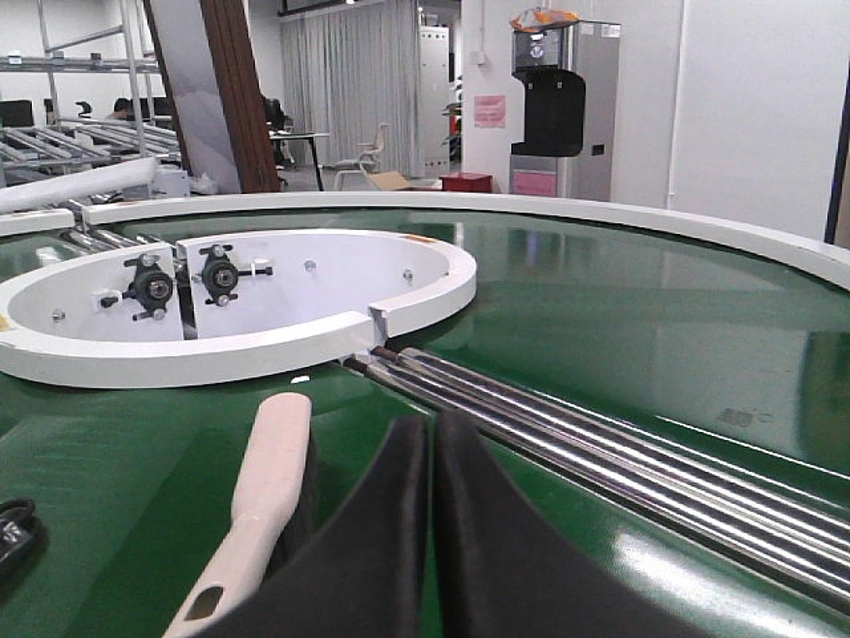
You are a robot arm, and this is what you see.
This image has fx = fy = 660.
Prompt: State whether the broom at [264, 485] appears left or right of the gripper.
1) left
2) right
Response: 1)

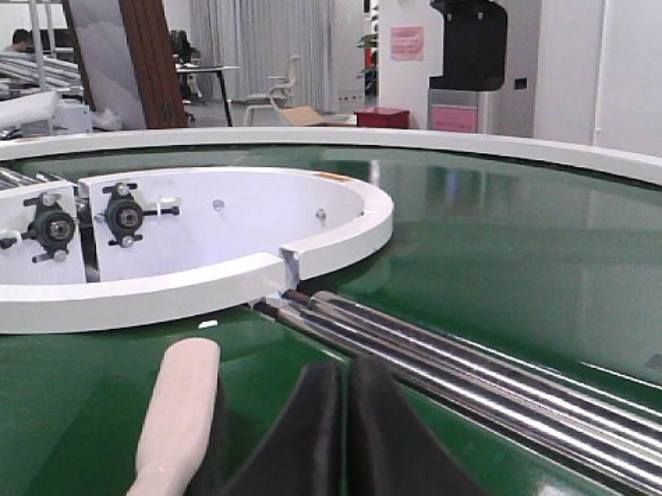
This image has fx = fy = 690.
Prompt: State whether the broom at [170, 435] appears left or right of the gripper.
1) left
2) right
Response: 1)

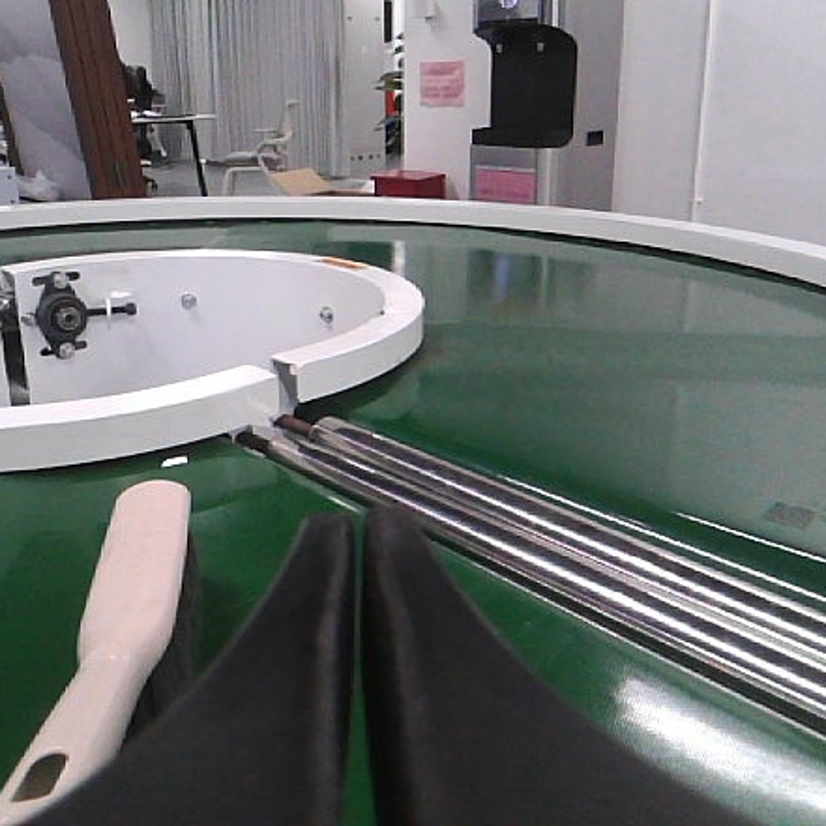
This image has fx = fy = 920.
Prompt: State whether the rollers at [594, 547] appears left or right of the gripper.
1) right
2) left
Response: 1)

